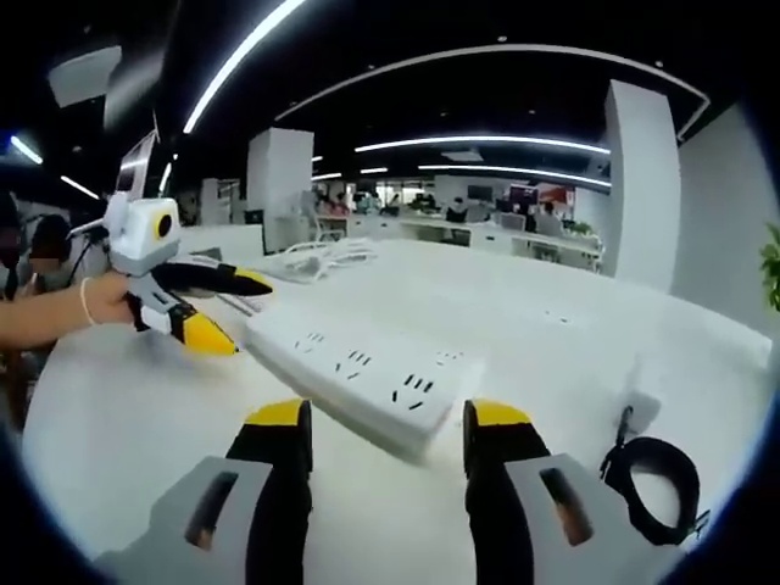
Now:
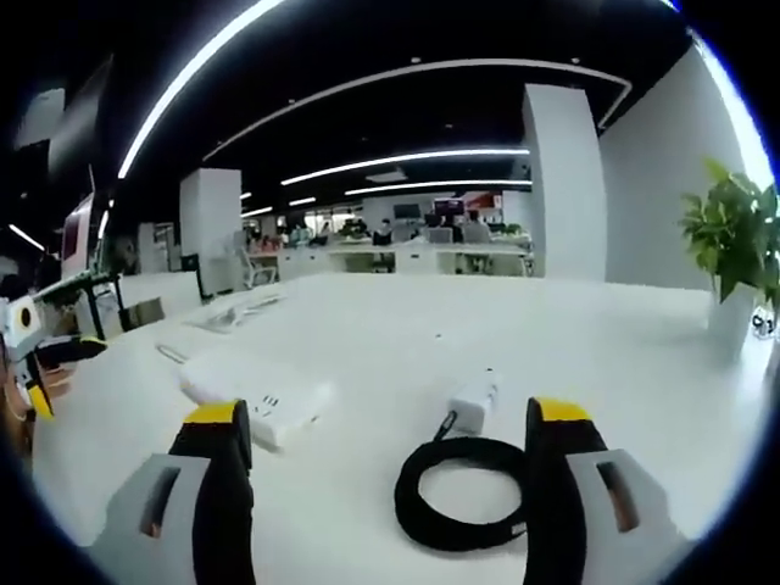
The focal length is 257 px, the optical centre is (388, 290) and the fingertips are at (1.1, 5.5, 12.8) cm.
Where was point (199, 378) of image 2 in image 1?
[275, 335]
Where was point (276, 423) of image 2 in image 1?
[431, 418]
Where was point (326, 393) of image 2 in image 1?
[481, 369]
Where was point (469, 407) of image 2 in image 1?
[649, 402]
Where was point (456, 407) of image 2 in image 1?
[634, 402]
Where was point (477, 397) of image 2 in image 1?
[655, 392]
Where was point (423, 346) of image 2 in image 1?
[550, 330]
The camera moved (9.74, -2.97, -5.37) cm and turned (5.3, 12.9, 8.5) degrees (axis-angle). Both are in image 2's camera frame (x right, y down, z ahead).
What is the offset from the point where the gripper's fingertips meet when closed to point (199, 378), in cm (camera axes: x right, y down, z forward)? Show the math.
Same point in image 1: (275, 335)
Lens distortion: too large to triangulate
Depth by eye ≈ 21.5 cm
Right of the camera ≈ -21.0 cm
Down from the camera ≈ 9.7 cm
From the fingertips = (right, down, depth) - fingertips = (-21.0, 9.7, 21.5) - (1.1, 5.5, 12.8) = (-22.1, 4.2, 8.7) cm
Would the fingertips close on that exact spot? no
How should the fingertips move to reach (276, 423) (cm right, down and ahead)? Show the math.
Same point in image 1: (431, 418)
Lens distortion: too large to triangulate
Depth by eye ≈ 17.1 cm
Right of the camera ≈ -9.0 cm
Down from the camera ≈ 10.6 cm
From the fingertips = (right, down, depth) - fingertips = (-9.0, 10.6, 17.1) - (1.1, 5.5, 12.8) = (-10.1, 5.1, 4.3) cm
Would the fingertips close on that exact spot? no
